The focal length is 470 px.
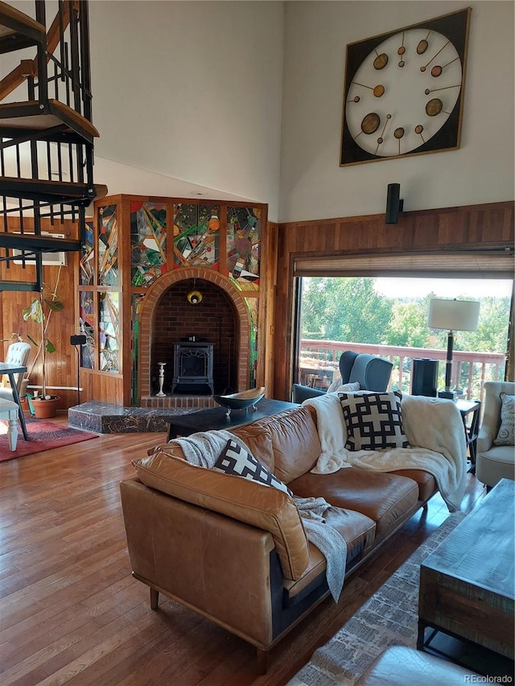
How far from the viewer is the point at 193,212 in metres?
5.40

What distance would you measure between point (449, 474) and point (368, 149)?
11.5ft

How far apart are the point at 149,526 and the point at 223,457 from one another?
18.9 inches

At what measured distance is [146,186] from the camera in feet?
16.0

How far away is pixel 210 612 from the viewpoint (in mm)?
2002

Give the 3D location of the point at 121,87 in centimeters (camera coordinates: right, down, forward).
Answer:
(-115, -216, 395)

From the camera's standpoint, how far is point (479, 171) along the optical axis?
14.4ft

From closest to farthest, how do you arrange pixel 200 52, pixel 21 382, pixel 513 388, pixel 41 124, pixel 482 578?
pixel 482 578
pixel 41 124
pixel 513 388
pixel 200 52
pixel 21 382

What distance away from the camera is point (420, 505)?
9.92 feet

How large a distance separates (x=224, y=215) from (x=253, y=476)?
383 cm

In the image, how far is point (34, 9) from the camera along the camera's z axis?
336 centimetres

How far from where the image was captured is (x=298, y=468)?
3.00m

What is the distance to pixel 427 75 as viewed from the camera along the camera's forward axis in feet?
15.2

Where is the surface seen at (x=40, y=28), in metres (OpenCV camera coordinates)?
(-0.90, -1.30, 1.93)

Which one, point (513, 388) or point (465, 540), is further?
point (513, 388)

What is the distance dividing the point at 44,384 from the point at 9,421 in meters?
1.47

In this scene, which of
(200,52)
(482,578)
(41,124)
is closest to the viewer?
(482,578)

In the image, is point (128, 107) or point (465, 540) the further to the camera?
point (128, 107)

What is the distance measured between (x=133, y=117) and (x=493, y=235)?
3.39 meters

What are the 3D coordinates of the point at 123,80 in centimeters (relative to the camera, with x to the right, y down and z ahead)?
(-114, -223, 396)

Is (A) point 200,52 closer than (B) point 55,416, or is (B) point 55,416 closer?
(A) point 200,52

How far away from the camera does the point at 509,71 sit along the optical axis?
4164mm

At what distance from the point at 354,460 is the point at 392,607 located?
1.03 m
